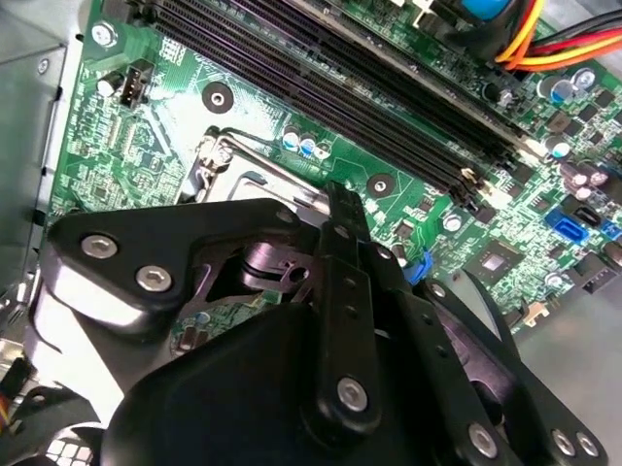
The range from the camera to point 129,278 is 0.07 meters.
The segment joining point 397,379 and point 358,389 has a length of 0.02 meters.
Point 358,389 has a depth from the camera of 0.06 meters.
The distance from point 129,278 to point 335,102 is 0.10 meters.
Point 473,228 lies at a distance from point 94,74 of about 0.17 meters.
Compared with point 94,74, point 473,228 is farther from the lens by 0.04 meters.
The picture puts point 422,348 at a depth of 0.08 meters.
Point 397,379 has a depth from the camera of 0.08 meters.
